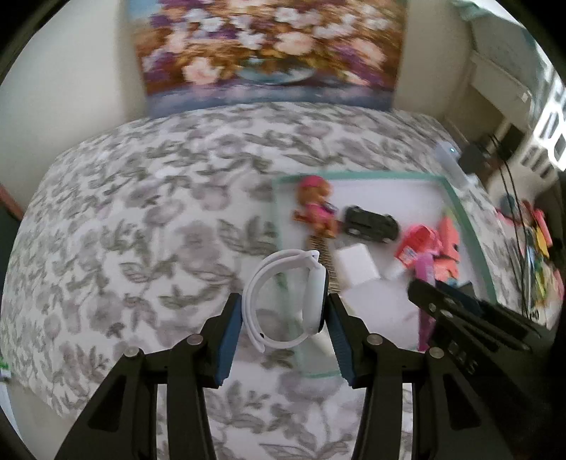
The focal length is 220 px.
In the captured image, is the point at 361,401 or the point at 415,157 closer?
the point at 361,401

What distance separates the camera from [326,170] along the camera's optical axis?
1.005ft

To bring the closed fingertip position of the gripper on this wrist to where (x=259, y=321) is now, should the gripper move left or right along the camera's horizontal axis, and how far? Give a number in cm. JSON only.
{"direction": "left", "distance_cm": 2.3}

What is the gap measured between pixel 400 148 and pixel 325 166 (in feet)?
0.58

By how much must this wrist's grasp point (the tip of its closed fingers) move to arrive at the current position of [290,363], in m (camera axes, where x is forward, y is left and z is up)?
(0.064, -0.009, -0.086)

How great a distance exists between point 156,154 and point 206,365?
1.322ft

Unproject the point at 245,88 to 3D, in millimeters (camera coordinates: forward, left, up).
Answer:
(378, 79, 333)

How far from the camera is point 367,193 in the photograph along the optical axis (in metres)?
0.28

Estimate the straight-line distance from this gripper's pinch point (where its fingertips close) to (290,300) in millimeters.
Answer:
96

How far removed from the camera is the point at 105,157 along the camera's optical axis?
350mm

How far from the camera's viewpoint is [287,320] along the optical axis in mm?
216

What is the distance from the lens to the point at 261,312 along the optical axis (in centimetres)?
21.9

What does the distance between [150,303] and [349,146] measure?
0.38 metres

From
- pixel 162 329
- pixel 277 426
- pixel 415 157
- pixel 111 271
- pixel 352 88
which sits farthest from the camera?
pixel 352 88

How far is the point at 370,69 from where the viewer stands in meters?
0.33

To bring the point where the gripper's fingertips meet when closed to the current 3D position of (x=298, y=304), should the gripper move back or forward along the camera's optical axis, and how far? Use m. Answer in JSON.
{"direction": "forward", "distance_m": 0.091}

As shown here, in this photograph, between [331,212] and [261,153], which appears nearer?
[331,212]

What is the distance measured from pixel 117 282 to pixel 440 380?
0.33 meters

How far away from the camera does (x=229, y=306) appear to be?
0.10 meters

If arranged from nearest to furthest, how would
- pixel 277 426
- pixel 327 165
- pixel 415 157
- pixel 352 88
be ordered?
pixel 277 426 → pixel 327 165 → pixel 415 157 → pixel 352 88

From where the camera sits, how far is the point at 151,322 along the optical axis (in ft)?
0.68

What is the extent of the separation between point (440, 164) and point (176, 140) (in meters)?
0.53

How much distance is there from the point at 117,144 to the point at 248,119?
32.9 centimetres

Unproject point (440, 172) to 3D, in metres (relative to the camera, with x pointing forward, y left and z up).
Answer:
(0.323, -0.306, 0.136)

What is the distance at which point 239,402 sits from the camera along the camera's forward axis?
174 millimetres

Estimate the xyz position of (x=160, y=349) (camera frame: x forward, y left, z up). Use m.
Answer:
(0.194, 0.136, -0.118)
